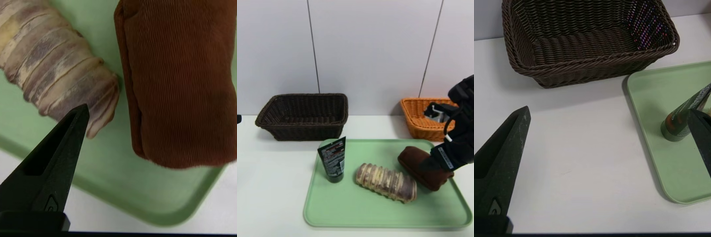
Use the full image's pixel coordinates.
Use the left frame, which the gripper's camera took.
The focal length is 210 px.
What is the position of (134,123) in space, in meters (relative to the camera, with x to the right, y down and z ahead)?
(0.012, 0.004, 0.159)

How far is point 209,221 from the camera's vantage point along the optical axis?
0.205m

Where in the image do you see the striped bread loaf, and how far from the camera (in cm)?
[38,56], 15.8 cm

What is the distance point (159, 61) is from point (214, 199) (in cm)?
15.3

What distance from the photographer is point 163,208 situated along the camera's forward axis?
211mm

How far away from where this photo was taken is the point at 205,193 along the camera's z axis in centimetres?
19.8

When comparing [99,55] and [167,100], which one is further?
[99,55]

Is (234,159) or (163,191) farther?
(163,191)

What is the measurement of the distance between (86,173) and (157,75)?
13.4 centimetres

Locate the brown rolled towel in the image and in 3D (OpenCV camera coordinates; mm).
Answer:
(182,82), at (37, -21, 122)

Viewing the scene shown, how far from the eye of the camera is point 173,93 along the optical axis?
0.125 meters

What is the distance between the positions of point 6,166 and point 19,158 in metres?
0.022

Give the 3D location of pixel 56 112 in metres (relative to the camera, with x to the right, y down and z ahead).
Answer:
(-0.046, -0.004, 0.170)

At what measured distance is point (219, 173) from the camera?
0.191 m

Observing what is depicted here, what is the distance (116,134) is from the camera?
204mm

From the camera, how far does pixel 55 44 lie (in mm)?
157

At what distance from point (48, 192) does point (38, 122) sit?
15.3cm

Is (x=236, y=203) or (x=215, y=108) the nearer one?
(x=215, y=108)

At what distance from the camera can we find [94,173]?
8.56 inches
